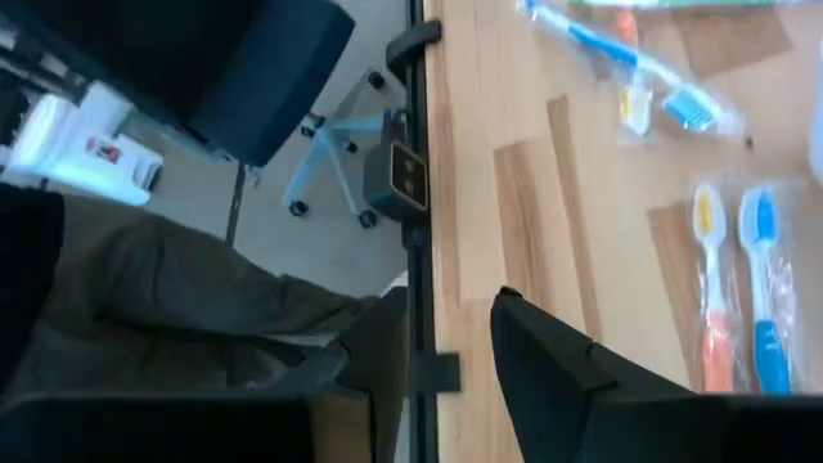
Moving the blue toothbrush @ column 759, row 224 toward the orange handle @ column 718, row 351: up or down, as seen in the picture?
down
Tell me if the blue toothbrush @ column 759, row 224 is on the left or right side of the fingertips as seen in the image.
right
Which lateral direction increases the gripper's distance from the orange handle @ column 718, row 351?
left
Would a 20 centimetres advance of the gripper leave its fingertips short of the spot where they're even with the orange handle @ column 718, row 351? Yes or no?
no
